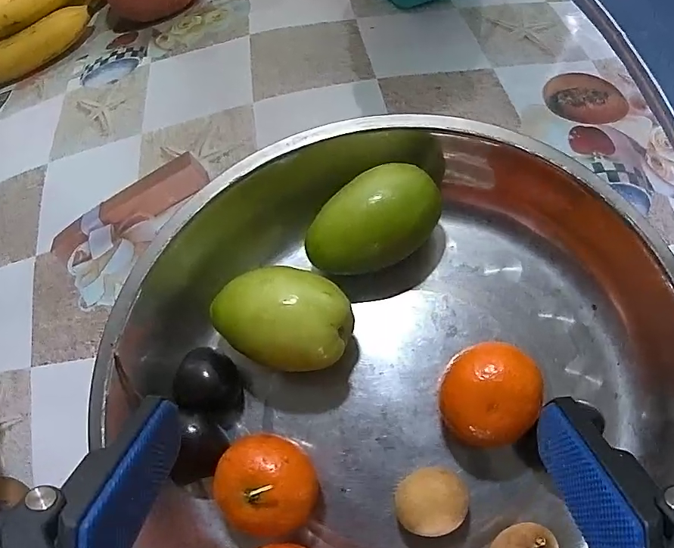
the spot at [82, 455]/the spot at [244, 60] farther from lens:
The spot at [244, 60].
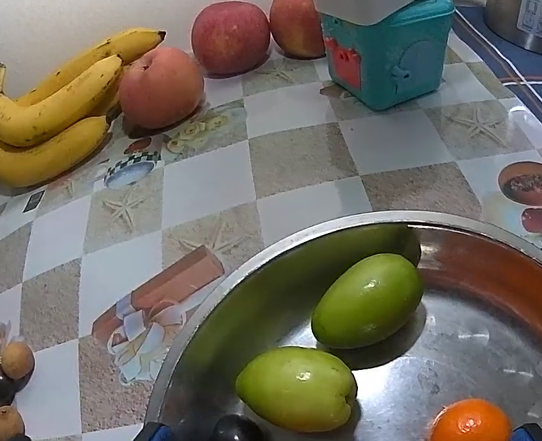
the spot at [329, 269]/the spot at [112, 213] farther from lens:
The spot at [112, 213].
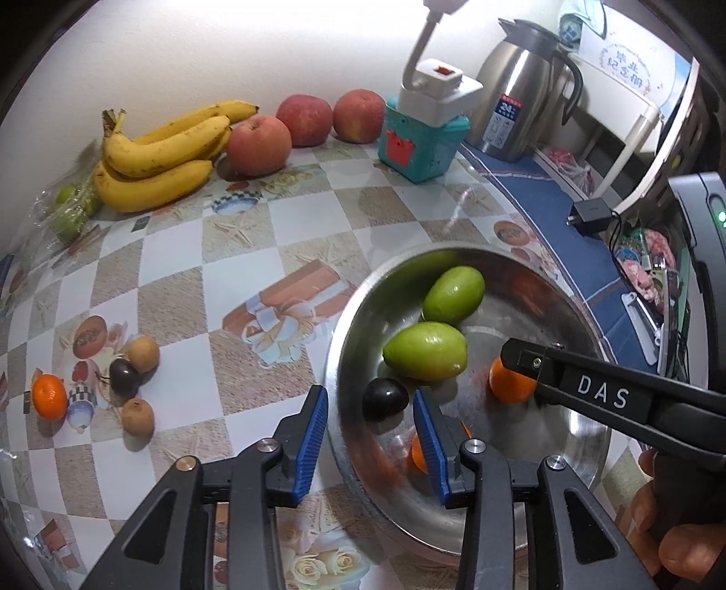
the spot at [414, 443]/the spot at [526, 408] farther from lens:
The spot at [526, 408].
